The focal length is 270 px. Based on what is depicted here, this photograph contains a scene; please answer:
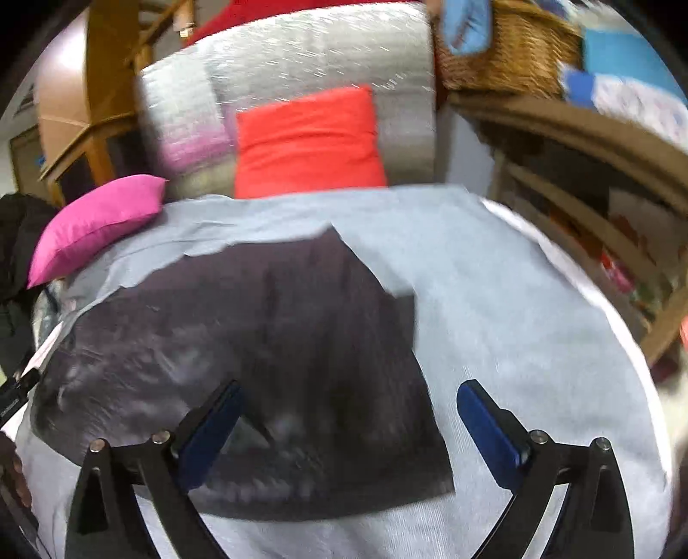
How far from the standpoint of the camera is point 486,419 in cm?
8.3

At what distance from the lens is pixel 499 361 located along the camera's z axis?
0.726 ft

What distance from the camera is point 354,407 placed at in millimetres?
168

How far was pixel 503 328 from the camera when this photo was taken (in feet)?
0.812

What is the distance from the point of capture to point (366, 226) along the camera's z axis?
0.423 m

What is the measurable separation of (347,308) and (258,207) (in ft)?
1.404

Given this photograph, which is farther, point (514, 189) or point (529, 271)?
point (514, 189)

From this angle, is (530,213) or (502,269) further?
(530,213)

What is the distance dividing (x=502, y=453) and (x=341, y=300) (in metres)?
0.187

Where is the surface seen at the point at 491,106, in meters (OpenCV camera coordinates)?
(0.301, -0.412, 0.382)

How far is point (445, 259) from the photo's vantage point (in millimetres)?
341

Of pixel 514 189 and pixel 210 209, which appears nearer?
pixel 210 209

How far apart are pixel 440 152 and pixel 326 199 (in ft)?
1.713

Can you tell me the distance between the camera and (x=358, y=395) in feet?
0.572

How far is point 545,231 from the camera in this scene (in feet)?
1.973

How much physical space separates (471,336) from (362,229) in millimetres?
250

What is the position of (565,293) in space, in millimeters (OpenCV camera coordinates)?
(286, -11, 261)
